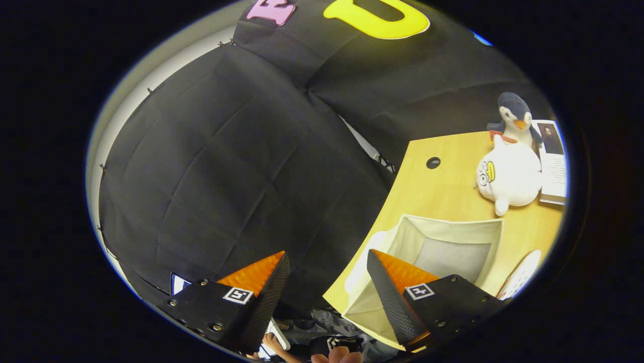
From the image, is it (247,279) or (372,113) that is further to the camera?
(372,113)

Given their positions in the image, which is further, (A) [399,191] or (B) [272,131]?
(B) [272,131]

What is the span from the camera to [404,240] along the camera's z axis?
276 mm

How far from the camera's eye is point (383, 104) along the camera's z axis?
627 mm

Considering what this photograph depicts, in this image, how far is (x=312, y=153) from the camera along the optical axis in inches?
32.77

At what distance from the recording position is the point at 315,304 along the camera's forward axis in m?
0.894

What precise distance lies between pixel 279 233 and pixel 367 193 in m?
0.564

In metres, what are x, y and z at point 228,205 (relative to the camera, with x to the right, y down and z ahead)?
(-0.465, 0.096, 0.673)

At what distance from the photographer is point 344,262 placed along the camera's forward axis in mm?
955

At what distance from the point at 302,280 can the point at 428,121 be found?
3.813 feet

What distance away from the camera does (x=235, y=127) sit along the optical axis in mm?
666

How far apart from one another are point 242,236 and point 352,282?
55.8 cm

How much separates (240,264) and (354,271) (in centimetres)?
59.7

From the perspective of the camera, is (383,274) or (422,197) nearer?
(383,274)

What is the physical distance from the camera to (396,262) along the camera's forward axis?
108 millimetres

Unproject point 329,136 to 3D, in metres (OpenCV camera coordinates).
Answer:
(0.014, -0.317, 0.853)

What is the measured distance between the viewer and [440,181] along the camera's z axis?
437mm
